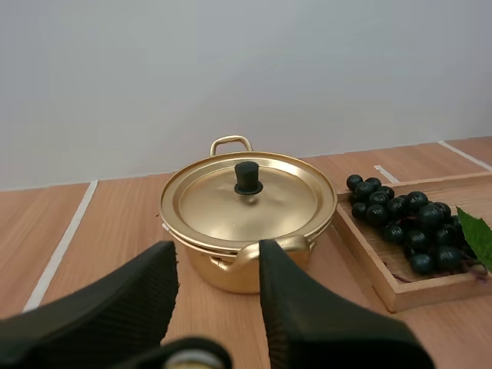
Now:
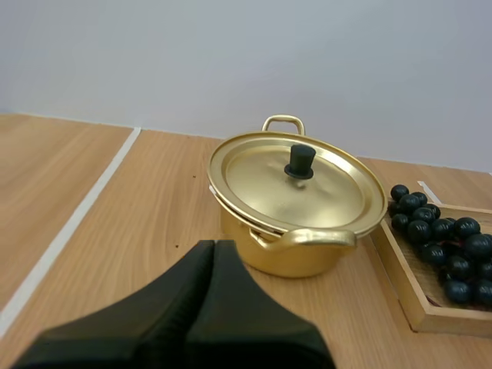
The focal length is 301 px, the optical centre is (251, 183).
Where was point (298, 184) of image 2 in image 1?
[250, 200]
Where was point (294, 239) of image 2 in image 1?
[248, 256]
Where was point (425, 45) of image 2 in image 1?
[344, 42]
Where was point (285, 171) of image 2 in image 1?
[235, 191]
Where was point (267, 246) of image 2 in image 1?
[228, 268]
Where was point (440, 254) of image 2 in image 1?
[399, 231]
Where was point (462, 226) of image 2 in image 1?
[412, 200]
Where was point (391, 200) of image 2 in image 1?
[348, 191]
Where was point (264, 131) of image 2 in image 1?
[211, 156]
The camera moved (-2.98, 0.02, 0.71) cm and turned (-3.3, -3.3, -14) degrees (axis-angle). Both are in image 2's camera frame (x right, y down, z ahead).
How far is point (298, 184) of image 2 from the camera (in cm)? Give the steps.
Match in image 1: (250, 200)
Lens distortion: small
Corrected for the turn = (250, 200) rotated by (3.3, 3.3, 14) degrees = (265, 184)
Parallax in x = 265 - 298 = -33 px
Pixels from centre = 265 - 251 = 14 px
Depth = (focal length × move right - pixels from centre × move ahead) / parallax = (301 × (-2.98) - 14 × 0.71) / (-33) = (-896.98 - 9.94) / (-33) = -906.92 / (-33) = 27.5 cm
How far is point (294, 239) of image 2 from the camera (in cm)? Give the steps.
Match in image 1: (248, 256)
Lens distortion: small
Corrected for the turn = (248, 256) rotated by (3.3, 3.3, 14) degrees = (250, 237)
Parallax in x = 250 - 294 = -44 px
Pixels from centre = 250 - 251 = -1 px
Depth = (focal length × move right - pixels from centre × move ahead) / parallax = (301 × (-2.98) - (-1) × 0.71) / (-44) = (-896.98 - (-0.71)) / (-44) = -896.27 / (-44) = 20.4 cm
